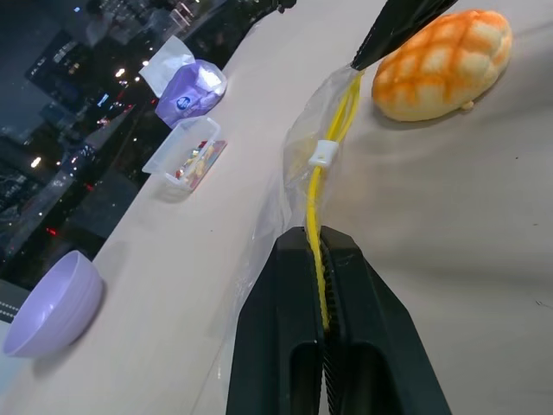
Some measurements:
**please estimate depth for the spot at 183,190
(Unit: mm) Leave out the unit.**
449

**Check whether the spot at 495,79 lies at a greater depth than the spot at 117,240. Reply YES or NO.**
NO

**Is the spot at 216,327 out past 400mm from the camera? Reply YES or NO.**
NO

**Need depth of the spot at 312,240 from the camera. (Unit: mm) Leave out the unit.**
82

**quick q: the spot at 531,230 under 300mm from the cam? Reply YES or NO.**
YES

**Tell me the distance between the camera and the spot at 53,379. (Unit: mm) Leave out the unit.**
376

**The spot at 312,240 is how far from the spot at 117,240 (mm)? Leave out the unit.**
490

